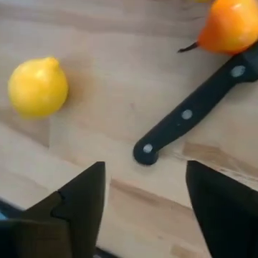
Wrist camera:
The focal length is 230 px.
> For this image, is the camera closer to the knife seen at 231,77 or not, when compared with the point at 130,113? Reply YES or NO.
YES
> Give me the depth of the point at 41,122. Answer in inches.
9.0
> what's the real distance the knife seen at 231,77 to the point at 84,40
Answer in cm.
11.1
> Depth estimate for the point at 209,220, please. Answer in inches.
3.3
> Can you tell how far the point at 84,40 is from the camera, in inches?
7.1
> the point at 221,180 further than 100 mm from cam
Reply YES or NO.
NO
